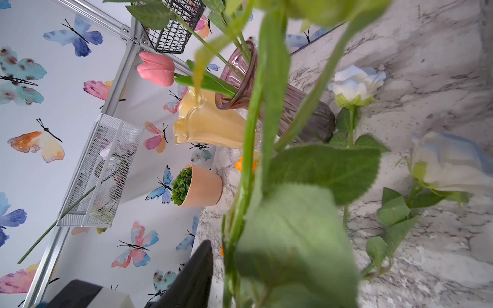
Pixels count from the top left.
Q1. What is the Euclidean distance from the gripper fingertips to the large leaf near (293,253)?
A1. The large leaf near (293,253) is 31 mm away.

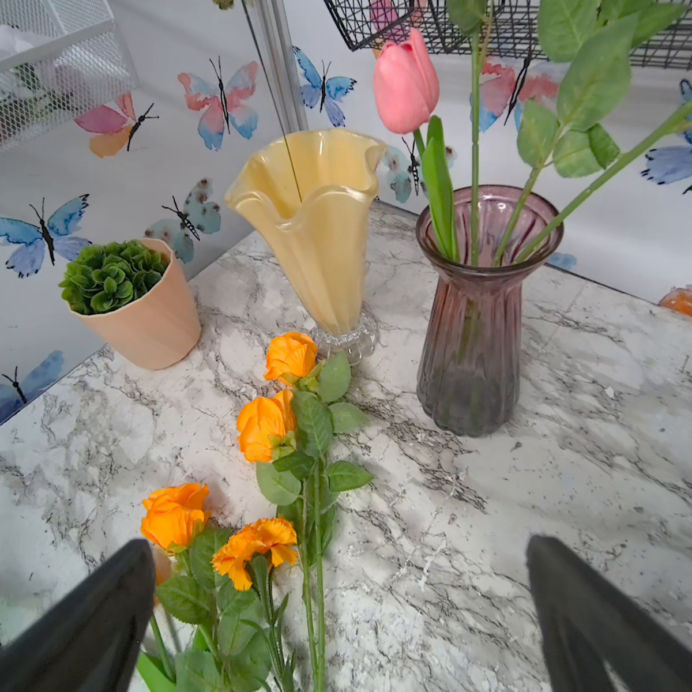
Q2. What is the Euclidean distance from the gripper fingertips to the purple vase near (461,405)?
A2. The purple vase near (461,405) is 294 mm away.

